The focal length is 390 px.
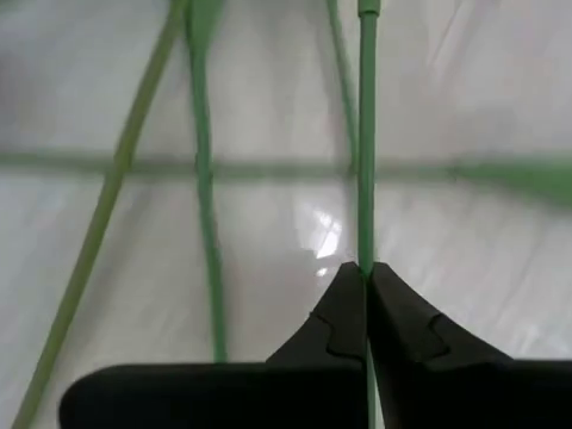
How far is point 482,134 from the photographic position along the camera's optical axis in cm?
16.5

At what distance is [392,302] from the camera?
7.7 cm

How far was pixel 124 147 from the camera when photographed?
0.142 metres

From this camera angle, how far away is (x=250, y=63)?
0.496ft

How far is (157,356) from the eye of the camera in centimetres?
14.0

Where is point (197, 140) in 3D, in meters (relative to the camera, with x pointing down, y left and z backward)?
(-0.027, 0.032, -0.146)

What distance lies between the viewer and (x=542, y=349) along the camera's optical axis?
164 millimetres

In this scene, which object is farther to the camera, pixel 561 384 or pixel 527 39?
pixel 527 39

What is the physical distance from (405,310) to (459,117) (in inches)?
4.81

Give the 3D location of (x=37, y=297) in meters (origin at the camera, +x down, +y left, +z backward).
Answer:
(0.027, 0.081, -0.136)

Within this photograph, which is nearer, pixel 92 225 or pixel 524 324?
pixel 92 225

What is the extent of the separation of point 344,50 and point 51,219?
0.412 feet

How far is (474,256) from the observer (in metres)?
0.161

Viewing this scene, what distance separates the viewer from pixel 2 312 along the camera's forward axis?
0.134 meters

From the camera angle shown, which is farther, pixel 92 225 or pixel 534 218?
pixel 534 218

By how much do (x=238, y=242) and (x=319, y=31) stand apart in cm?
9.1

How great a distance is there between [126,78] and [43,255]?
0.067m

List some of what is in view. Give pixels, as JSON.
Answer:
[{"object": "green stem", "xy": [366, 142]}]
